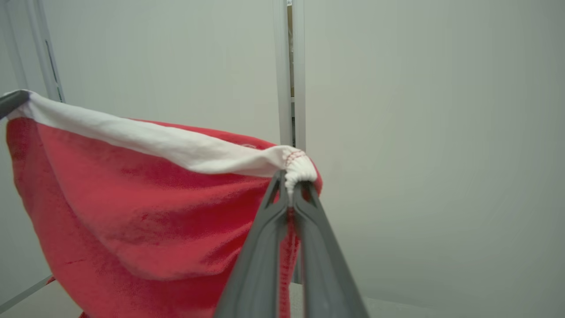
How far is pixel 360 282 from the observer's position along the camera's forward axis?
2.331 feet

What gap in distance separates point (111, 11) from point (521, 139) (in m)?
1.307

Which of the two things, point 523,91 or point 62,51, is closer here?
point 523,91

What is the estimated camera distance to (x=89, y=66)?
825 mm

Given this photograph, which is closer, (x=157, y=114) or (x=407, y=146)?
(x=407, y=146)

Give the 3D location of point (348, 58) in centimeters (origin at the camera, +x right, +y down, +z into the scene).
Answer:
(17.5, -26.3, 56.9)

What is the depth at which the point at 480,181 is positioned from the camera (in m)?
0.555

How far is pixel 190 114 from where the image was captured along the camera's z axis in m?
0.749

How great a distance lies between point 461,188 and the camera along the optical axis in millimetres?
571

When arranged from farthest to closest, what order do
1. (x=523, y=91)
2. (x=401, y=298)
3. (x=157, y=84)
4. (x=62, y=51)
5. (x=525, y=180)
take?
(x=62, y=51) → (x=157, y=84) → (x=401, y=298) → (x=525, y=180) → (x=523, y=91)

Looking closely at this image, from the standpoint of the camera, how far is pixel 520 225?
554 mm

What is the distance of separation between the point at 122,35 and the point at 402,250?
46.68 inches

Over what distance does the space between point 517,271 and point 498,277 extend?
0.176 feet

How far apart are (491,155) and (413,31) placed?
1.206ft

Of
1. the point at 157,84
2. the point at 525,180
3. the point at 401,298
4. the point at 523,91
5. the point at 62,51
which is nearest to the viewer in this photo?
the point at 523,91

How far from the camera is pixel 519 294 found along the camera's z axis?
1.951 ft

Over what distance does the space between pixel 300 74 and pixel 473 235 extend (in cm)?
66.4

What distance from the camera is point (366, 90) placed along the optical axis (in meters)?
0.577

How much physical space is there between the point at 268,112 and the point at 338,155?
24.8 cm

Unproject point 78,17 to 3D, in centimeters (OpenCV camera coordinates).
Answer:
(-77.7, -53.6, 77.9)

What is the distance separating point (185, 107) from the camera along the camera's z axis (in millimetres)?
748

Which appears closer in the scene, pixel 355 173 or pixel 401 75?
pixel 401 75

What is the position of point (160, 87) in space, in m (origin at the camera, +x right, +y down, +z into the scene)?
(-0.431, -0.249, 0.756)
